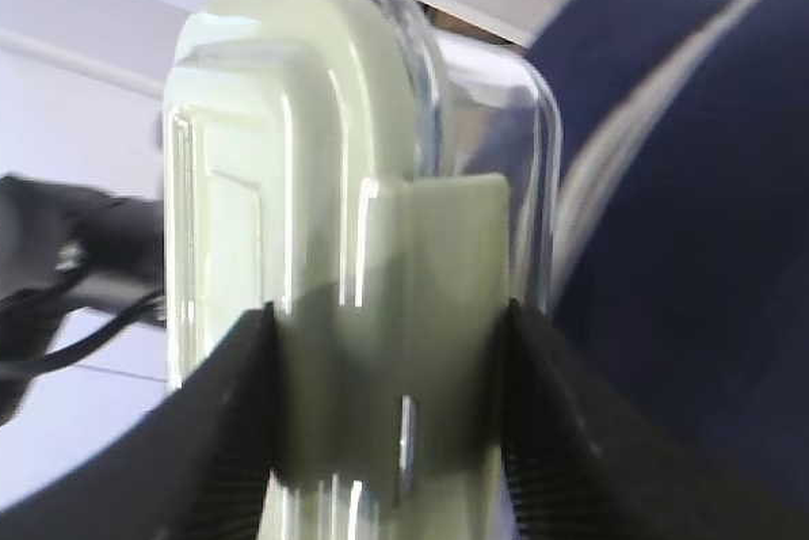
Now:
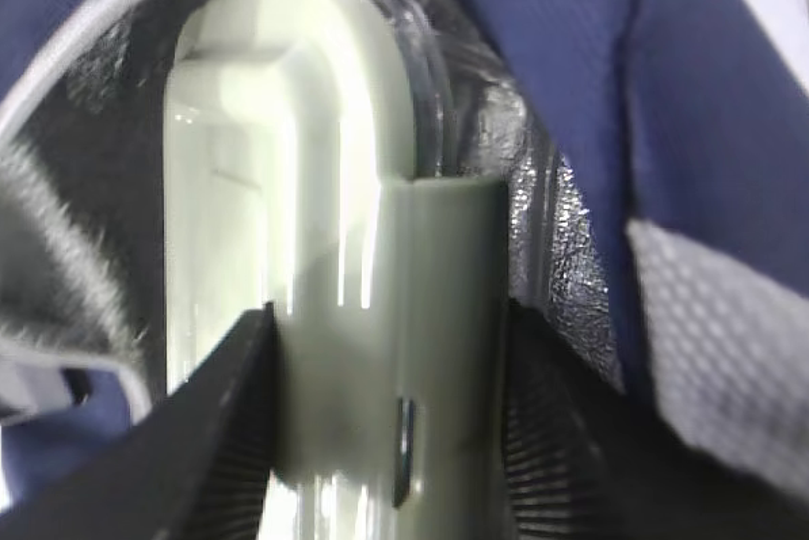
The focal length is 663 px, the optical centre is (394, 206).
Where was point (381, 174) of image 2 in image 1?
moved
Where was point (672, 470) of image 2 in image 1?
on the gripper
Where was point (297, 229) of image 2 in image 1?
moved
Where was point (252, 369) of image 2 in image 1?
on the gripper
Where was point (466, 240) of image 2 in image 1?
moved
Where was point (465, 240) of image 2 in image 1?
moved
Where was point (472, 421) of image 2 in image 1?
moved
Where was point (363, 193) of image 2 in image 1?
moved
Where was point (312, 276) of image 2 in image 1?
moved
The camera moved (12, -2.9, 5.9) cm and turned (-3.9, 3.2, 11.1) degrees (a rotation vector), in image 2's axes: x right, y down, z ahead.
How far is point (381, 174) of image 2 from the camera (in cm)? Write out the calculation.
In image 1: it moved, so can't triangulate
Depth by eye ~ 9.1 cm
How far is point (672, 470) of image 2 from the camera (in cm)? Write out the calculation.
In image 1: it moves with the camera, so can't triangulate
Depth by eye ~ 6.9 cm
